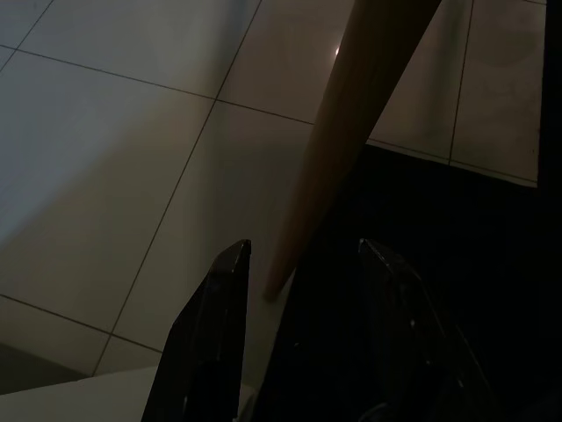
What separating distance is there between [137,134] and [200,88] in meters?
0.200

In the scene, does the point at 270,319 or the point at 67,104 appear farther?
the point at 67,104

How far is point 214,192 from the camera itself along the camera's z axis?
813 mm

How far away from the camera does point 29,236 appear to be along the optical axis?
790mm

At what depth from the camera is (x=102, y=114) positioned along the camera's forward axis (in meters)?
0.897

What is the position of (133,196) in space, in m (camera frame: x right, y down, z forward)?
(-0.339, -0.034, 0.813)

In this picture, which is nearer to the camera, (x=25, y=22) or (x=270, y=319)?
(x=270, y=319)

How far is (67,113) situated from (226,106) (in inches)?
16.20

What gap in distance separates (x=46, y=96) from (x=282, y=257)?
799 millimetres

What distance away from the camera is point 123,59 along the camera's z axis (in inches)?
38.12

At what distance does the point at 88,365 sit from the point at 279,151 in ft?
1.995

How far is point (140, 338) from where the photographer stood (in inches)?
27.66

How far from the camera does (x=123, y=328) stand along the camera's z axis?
709 millimetres

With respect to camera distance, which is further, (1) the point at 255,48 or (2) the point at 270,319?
(1) the point at 255,48

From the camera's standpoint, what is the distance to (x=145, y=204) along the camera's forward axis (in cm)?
80.6

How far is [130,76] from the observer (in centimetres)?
94.0

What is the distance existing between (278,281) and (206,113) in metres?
0.470

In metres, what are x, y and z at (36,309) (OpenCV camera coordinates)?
(-0.512, 0.208, 0.730)

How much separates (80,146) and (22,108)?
212 mm

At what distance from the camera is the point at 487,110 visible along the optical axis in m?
0.878

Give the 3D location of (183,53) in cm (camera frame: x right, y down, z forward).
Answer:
(-26.7, -43.3, 96.1)
